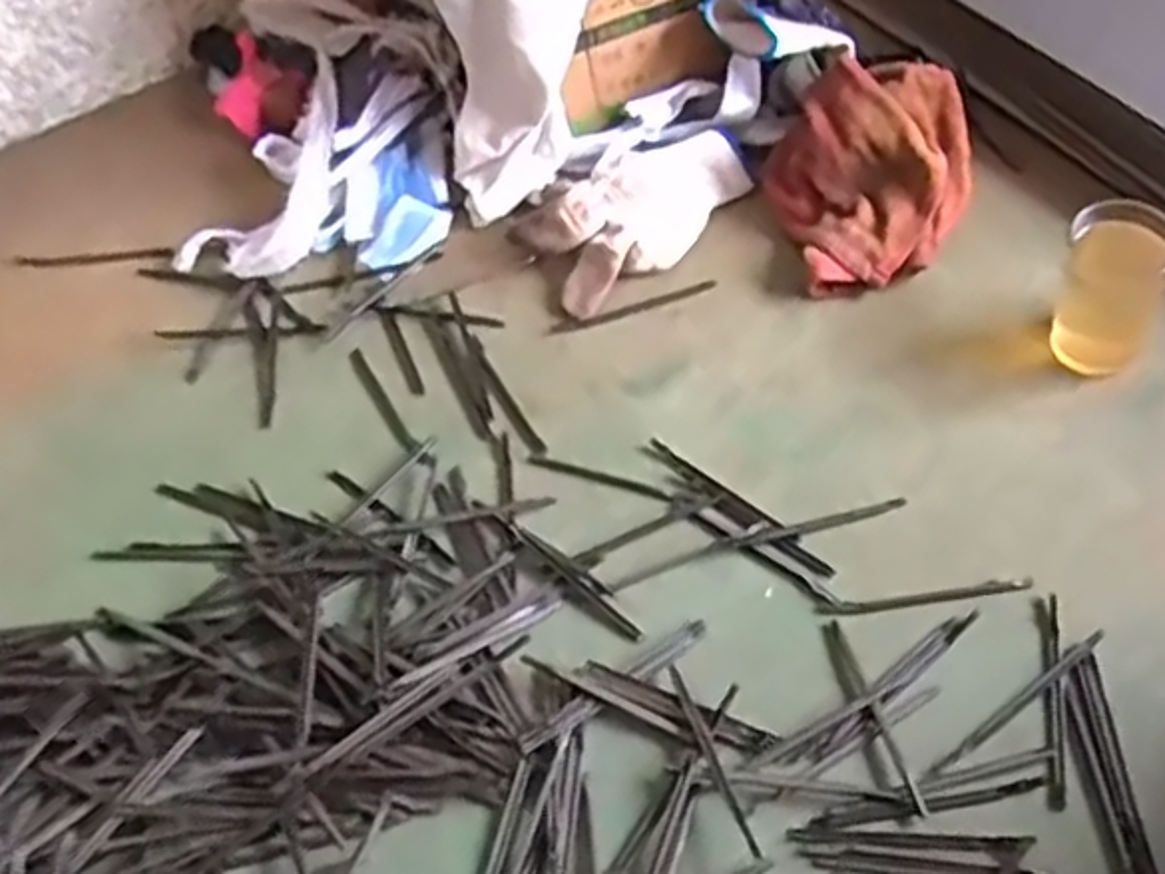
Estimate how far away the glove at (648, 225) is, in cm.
70.5
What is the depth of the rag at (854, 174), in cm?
68.9
